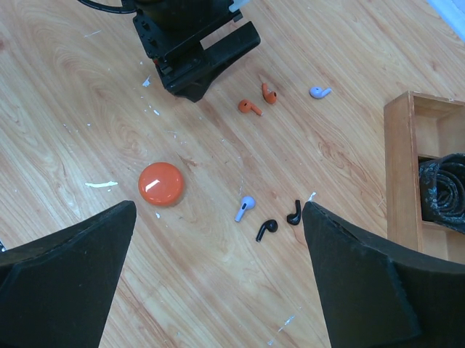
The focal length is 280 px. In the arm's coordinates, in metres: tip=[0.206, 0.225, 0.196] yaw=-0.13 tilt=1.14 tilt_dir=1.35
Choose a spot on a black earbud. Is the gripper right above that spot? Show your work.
Black earbud: at (270, 225)
Spot straight below the gripper: (192, 230)
Gap right in the picture ≈ 0.090 m
Gap up in the picture ≈ 0.007 m
Picture right, in the arm's axes = (cos(yaw), sin(yaw)) = (cos(-0.13), sin(-0.13)) = (0.992, -0.130)
Picture up, in the arm's axes = (-sin(yaw), cos(yaw)) = (0.130, 0.992)
Move = gap right × picture right + gap up × picture up = 0.090 × (0.992, -0.130) + 0.007 × (0.130, 0.992) = (0.090, -0.005) m
Target = tip + move = (0.206, 0.225) + (0.090, -0.005) = (0.296, 0.220) m
Distance to move = √(0.090² + (-0.005)²) = 0.090 m
Lined up (within 0.02 m)? 0.090 ≥ 0.02, so no
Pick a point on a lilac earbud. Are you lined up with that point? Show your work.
Lilac earbud: at (248, 202)
Spot straight below the gripper: (192, 230)
Gap right in the picture ≈ 0.062 m
Gap up in the picture ≈ 0.031 m
Picture right, in the arm's axes = (cos(yaw), sin(yaw)) = (cos(-0.13), sin(-0.13)) = (0.992, -0.130)
Picture up, in the arm's axes = (-sin(yaw), cos(yaw)) = (0.130, 0.992)
Move = gap right × picture right + gap up × picture up = 0.062 × (0.992, -0.130) + 0.031 × (0.130, 0.992) = (0.066, 0.023) m
Target = tip + move = (0.206, 0.225) + (0.066, 0.023) = (0.272, 0.248) m
Distance to move = √(0.066² + 0.023²) = 0.070 m
Lined up (within 0.02 m)? 0.070 ≥ 0.02, so no
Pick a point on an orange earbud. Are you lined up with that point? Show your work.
Orange earbud: at (245, 105)
Spot straight below the gripper: (192, 230)
Gap right in the picture ≈ 0.060 m
Gap up in the picture ≈ 0.156 m
Picture right, in the arm's axes = (cos(yaw), sin(yaw)) = (cos(-0.13), sin(-0.13)) = (0.992, -0.130)
Picture up, in the arm's axes = (-sin(yaw), cos(yaw)) = (0.130, 0.992)
Move = gap right × picture right + gap up × picture up = 0.060 × (0.992, -0.130) + 0.156 × (0.130, 0.992) = (0.080, 0.147) m
Target = tip + move = (0.206, 0.225) + (0.080, 0.147) = (0.286, 0.372) m
Distance to move = √(0.080² + 0.147²) = 0.167 m
Lined up (within 0.02 m)? 0.167 ≥ 0.02, so no
